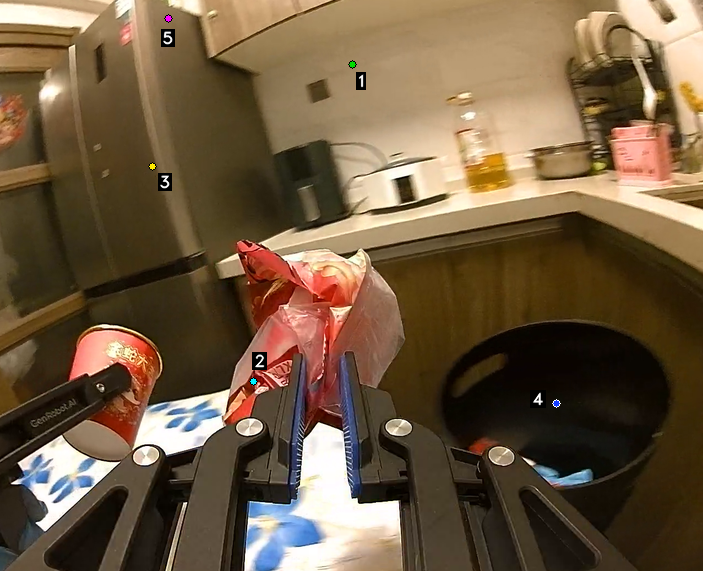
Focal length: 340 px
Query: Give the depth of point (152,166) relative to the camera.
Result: Around 0.745 metres.
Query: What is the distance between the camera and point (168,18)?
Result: Around 0.732 metres.
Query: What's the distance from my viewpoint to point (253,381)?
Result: Around 0.128 metres.
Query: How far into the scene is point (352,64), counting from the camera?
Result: Around 1.151 metres.
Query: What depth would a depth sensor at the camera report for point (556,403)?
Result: Around 0.331 metres.
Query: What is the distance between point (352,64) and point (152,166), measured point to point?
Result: Around 0.892 metres.
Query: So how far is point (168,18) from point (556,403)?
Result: Around 1.409 metres.
